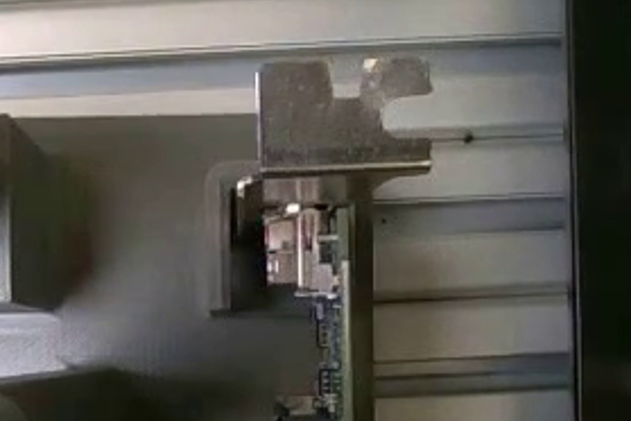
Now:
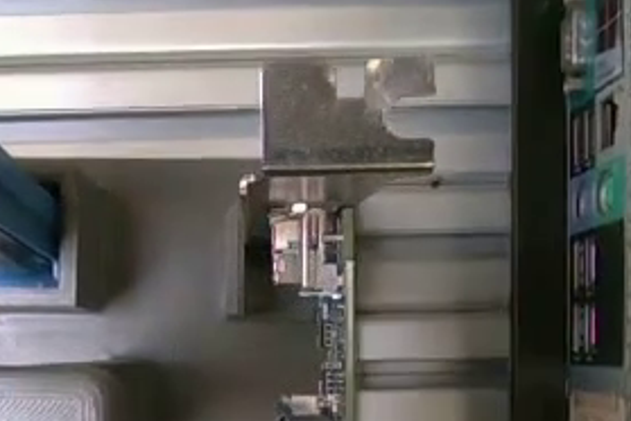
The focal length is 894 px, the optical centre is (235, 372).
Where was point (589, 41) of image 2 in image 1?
out of view
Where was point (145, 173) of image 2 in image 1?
[105, 134]
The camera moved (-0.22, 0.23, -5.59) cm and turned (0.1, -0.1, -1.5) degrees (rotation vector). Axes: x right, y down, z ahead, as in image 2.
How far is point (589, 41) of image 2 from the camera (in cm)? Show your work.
In image 1: out of view, so can't triangulate
Depth by eye: about 24.4 cm
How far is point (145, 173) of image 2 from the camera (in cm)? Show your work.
In image 1: (105, 134)
Lens distortion: small
With the camera's turn undone = (105, 134) rotated by (-0.1, 0.1, 1.5) degrees = (113, 132)
Parallax in y = 132 - 173 = -41 px
Pixels from centre = 132 - 372 = -240 px
Depth = (focal length * move down - pixels from centre * move ahead) / parallax = (894 * 0.23 - (-240) * (-5.59)) / (-41) = (205.62 - 1341.6) / (-41) = -1135.98 / (-41) = 27.7 cm
